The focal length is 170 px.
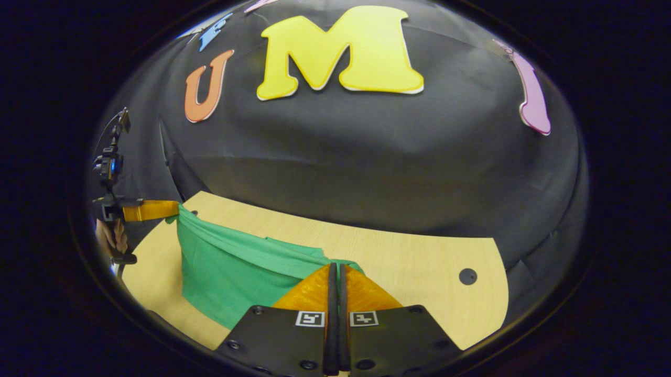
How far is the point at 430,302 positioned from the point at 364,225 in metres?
0.286

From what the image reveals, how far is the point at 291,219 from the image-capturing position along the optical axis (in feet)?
1.537

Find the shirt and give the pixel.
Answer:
(230, 272)

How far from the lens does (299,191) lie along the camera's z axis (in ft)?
1.397

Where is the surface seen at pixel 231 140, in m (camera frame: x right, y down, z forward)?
(-0.298, -0.173, 0.388)

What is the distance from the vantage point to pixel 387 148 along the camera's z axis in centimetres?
29.7

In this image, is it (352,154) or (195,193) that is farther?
(195,193)

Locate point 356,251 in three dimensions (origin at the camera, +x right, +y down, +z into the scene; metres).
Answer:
(0.046, 0.151, 0.365)

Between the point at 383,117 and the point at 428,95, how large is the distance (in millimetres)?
103

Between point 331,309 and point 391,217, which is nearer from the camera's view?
point 331,309

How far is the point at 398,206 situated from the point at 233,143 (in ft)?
1.589

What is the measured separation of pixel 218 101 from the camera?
326mm

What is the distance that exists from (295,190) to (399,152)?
0.276m

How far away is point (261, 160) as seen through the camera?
40.0cm

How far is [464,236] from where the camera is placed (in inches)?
14.65

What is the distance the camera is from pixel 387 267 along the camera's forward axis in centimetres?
31.7

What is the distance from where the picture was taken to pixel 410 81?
21.0 cm
